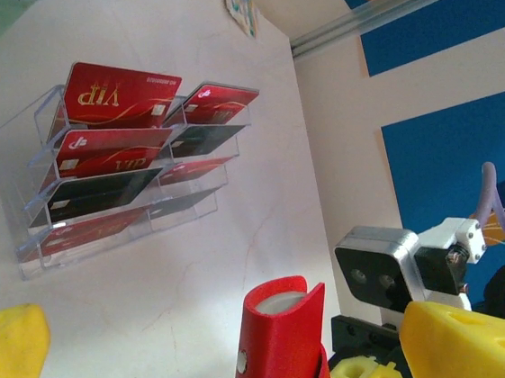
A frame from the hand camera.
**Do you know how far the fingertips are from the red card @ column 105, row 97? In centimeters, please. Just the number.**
16

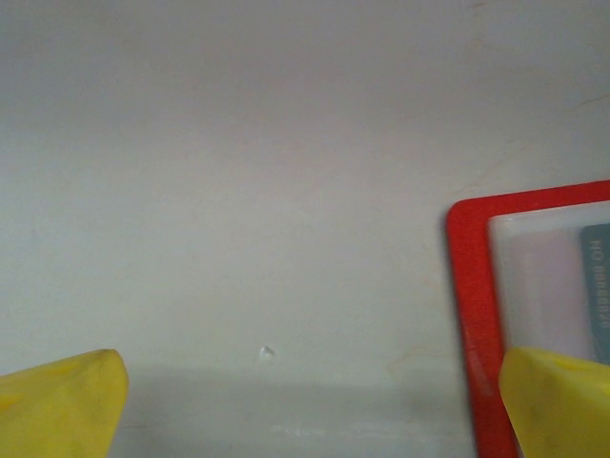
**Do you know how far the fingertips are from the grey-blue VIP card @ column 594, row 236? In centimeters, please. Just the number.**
10

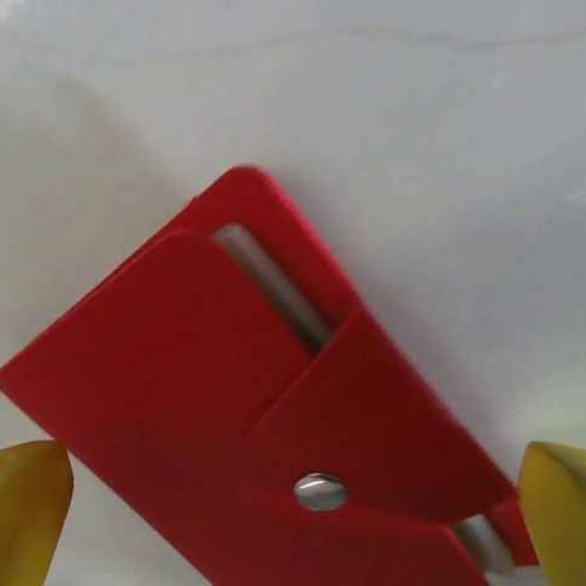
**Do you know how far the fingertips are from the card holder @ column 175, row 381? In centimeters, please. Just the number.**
3

